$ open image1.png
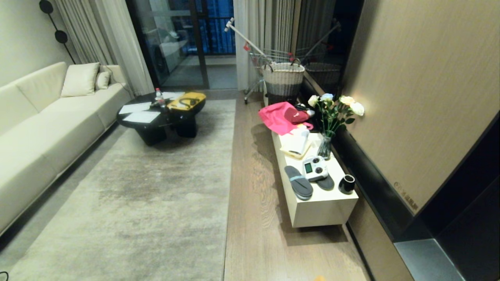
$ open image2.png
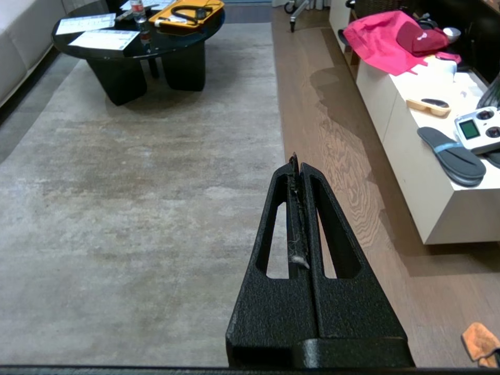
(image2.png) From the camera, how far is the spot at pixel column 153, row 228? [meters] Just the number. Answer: 1.44
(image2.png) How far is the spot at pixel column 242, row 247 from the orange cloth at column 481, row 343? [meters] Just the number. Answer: 0.88
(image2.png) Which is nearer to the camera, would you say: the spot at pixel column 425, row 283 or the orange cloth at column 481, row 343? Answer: orange cloth at column 481, row 343
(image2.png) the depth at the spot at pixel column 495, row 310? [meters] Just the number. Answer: 1.11
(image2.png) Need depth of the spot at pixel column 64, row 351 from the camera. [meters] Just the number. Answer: 1.12
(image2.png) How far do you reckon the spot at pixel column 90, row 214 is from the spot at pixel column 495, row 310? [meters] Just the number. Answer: 1.65
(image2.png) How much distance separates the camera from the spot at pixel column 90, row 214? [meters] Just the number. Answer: 1.52
